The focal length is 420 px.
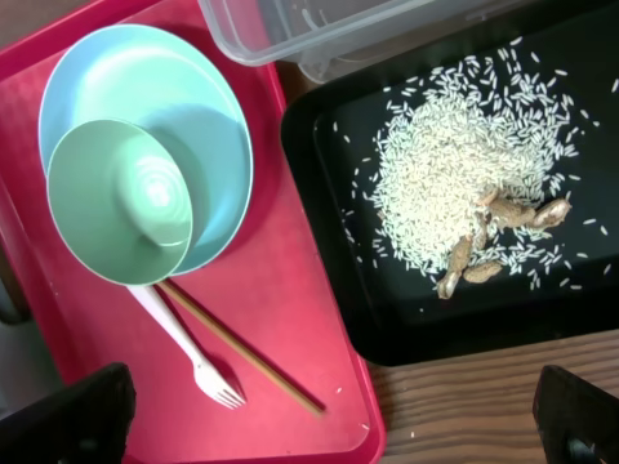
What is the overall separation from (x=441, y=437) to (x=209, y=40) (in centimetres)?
34.8

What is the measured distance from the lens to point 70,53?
1.037 feet

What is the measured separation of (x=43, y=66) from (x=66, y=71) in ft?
0.127

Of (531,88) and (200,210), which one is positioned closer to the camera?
(531,88)

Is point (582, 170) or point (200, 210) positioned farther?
point (200, 210)

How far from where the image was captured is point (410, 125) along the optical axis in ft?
0.895

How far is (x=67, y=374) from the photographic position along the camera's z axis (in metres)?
0.420

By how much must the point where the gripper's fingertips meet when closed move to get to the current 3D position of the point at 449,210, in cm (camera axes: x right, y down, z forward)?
(8.7, -4.9, 17.7)

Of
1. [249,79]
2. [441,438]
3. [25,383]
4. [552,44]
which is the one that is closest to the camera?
[552,44]

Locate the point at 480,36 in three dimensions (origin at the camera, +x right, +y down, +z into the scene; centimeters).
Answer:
(9.7, -11.0, 22.9)

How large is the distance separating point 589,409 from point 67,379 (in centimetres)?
46.5

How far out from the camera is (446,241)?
0.922ft

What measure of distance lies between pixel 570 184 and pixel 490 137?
58 millimetres

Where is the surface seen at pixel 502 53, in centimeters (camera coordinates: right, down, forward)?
(11.8, -10.9, 24.6)

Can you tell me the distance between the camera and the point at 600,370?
0.276m

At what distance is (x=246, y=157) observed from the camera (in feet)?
0.992

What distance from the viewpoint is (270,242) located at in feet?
1.071

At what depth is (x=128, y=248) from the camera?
13.74 inches

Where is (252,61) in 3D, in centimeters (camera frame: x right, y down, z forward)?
(-2.6, -7.8, 19.2)

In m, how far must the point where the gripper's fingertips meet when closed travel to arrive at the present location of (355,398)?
0.267

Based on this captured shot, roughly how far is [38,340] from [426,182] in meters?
0.405

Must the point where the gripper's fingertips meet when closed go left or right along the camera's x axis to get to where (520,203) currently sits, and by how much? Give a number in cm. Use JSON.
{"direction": "right", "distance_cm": 12.4}

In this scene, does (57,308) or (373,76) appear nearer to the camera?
(373,76)

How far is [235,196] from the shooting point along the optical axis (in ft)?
1.040

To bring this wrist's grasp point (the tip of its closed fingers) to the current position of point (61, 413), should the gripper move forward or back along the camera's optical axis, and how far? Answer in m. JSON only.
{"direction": "back", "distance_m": 0.021}

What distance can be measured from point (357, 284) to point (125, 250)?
0.189 metres

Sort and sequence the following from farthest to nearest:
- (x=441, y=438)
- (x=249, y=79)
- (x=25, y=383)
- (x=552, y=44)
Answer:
(x=25, y=383) > (x=441, y=438) > (x=249, y=79) > (x=552, y=44)
